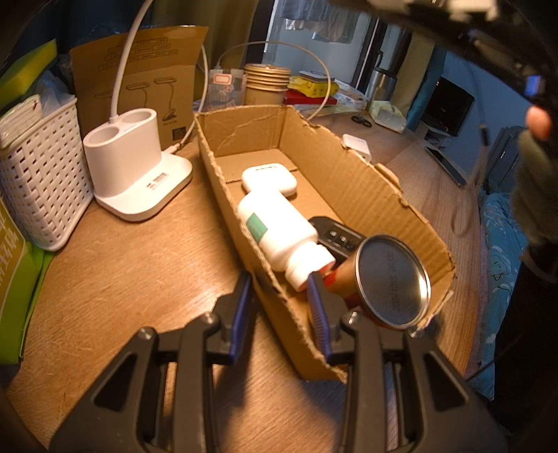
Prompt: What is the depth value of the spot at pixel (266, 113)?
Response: 9.5 inches.

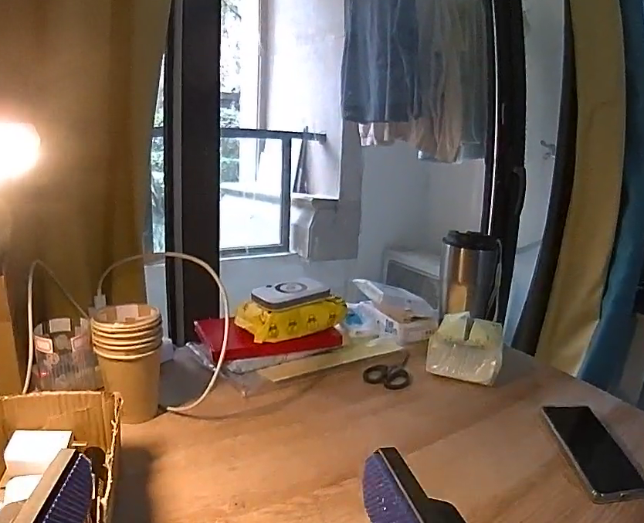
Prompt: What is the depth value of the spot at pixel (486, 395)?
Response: 21.7 inches.

